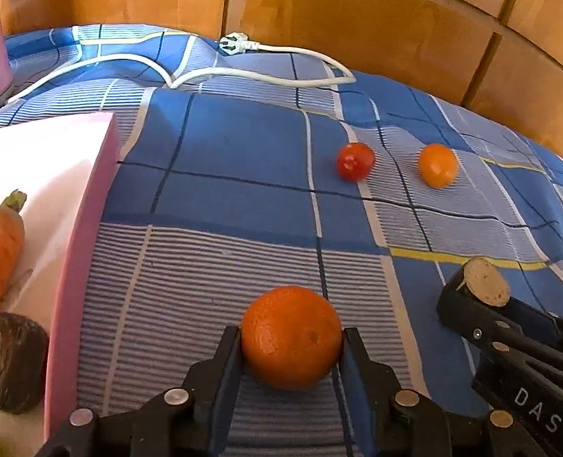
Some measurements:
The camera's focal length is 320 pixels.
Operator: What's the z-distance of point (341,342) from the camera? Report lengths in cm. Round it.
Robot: 11
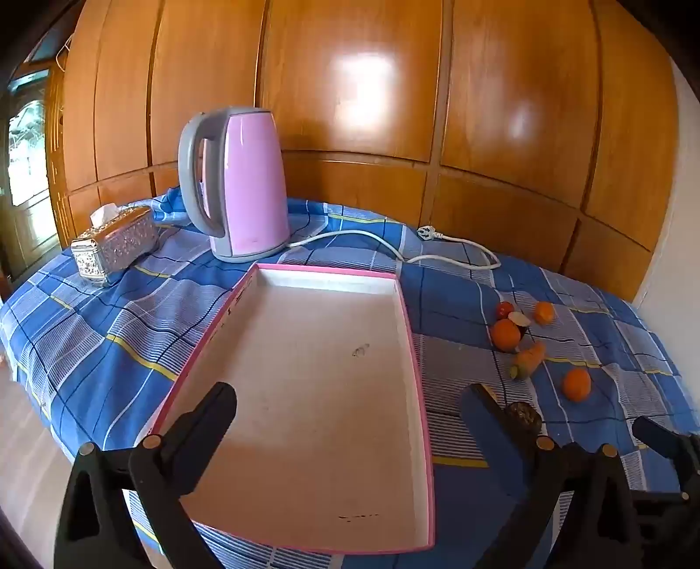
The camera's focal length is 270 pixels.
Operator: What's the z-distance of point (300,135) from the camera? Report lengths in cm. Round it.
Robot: 47
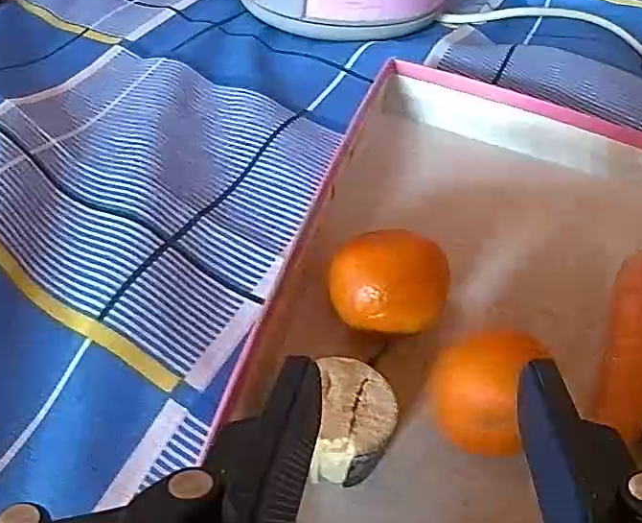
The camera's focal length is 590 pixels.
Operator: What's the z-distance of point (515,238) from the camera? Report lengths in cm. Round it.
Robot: 24
